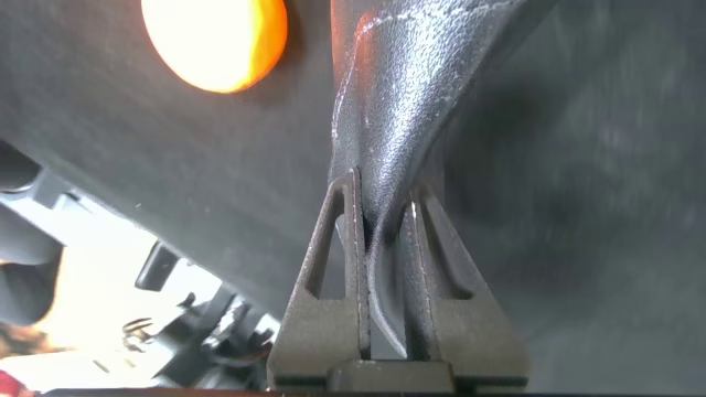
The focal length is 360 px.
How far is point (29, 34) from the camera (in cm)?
29.1
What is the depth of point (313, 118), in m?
0.238
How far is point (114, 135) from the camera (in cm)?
31.8
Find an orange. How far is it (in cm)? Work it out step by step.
Pixel: (215, 40)
Edge pixels: (154, 46), (284, 46)
Apparent size = 284 - 154 = 130 px
True size: about 7.0 cm
Distance from the camera = focal length * true size / apparent size = 360 * 7.0 / 130 = 19.4 cm
